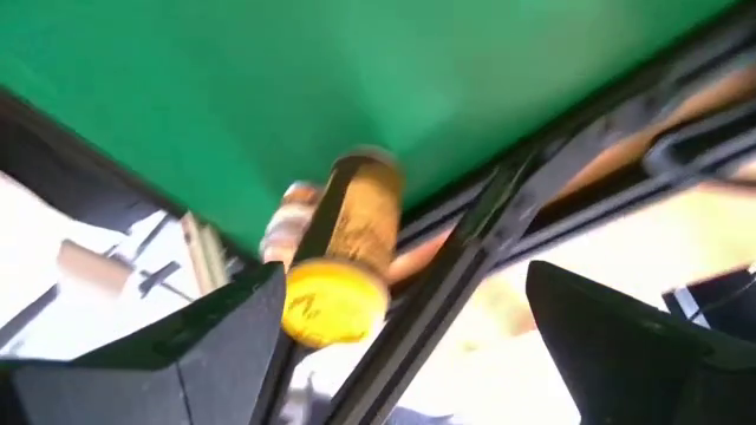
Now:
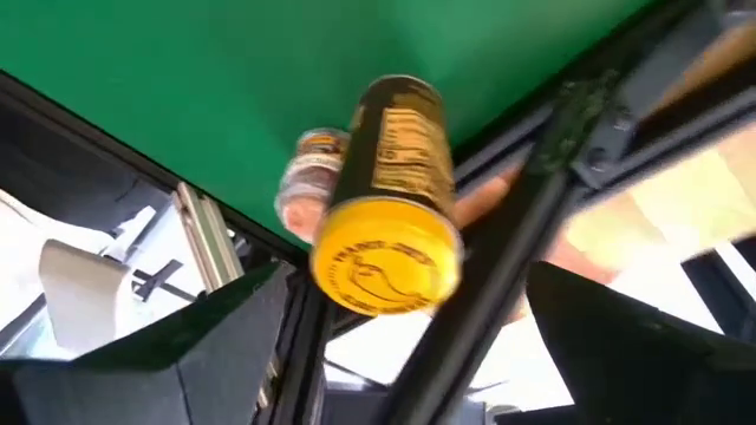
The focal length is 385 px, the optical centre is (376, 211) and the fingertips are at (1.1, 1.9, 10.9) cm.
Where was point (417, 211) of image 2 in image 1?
[356, 273]
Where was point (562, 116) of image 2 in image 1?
[484, 197]
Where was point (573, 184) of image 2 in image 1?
[483, 258]
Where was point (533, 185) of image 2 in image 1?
[453, 255]
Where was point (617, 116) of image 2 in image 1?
[519, 205]
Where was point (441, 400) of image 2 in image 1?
[373, 402]
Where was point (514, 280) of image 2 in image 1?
[432, 328]
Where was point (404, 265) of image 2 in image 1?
[341, 313]
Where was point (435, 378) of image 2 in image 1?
[369, 389]
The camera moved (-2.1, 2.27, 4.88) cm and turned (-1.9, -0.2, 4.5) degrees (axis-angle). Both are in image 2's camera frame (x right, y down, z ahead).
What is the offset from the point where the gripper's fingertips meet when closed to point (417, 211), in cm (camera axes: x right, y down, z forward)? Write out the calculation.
Same point in image 1: (356, 273)
Lens distortion: small
With the camera's turn undone = (356, 273) rotated by (1.9, 0.2, -4.5) degrees = (362, 261)
Shift in x = 362 - 417 = -55 px
Pixels from centre = 362 - 376 = -14 px
Depth = (focal length × move right - pixels from centre × move ahead) / shift = (385 × (-2.1) - (-14) × 4.88) / (-55) = (-808.5 - (-68.32)) / (-55) = -740.18 / (-55) = 13.5 cm
Right of the camera = (x - centre x) × depth / focal length = (417 - 376) × 13.5 / 385 = 1.4 cm
Down from the camera = (y - centre y) × depth / focal length = (211 - 211) × 13.5 / 385 = 0.0 cm
From the fingertips = (right, down, depth) - fingertips = (1.4, 0.0, 13.5) - (1.1, 1.9, 10.9) = (0.3, -1.9, 2.6) cm
If I closed now, would that point be between the fingertips? no
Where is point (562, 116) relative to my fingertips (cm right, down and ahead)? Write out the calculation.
Same point in image 1: (484, 197)
Lens distortion: small
With the camera's turn undone = (484, 197) rotated by (1.9, 0.2, -4.5) degrees = (484, 176)
Shift in x = 484 - 562 = -78 px
Pixels from centre = 484 - 376 = 108 px
Depth = (focal length × move right - pixels from centre × move ahead) / shift = (385 × (-2.1) - 108 × 4.88) / (-78) = (-808.5 - 527.04) / (-78) = -1335.54 / (-78) = 17.1 cm
Right of the camera = (x - centre x) × depth / focal length = (562 - 376) × 17.1 / 385 = 8.3 cm
Down from the camera = (y - centre y) × depth / focal length = (116 - 211) × 17.1 / 385 = -4.2 cm
From the fingertips = (right, down, depth) - fingertips = (8.3, -4.2, 17.1) - (1.1, 1.9, 10.9) = (7.2, -6.1, 6.2) cm
If I closed now, would that point be between the fingertips? no
